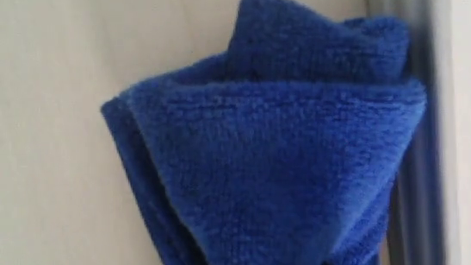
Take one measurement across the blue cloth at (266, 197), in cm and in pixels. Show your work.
Actual size ≈ 6.8 cm
Endpoints: (153, 242), (409, 142)
Size in pixels = √((409 - 153)² + (242 - 142)²) = 275 px
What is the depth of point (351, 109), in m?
0.092
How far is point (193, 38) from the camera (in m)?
0.120
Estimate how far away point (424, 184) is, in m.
0.127
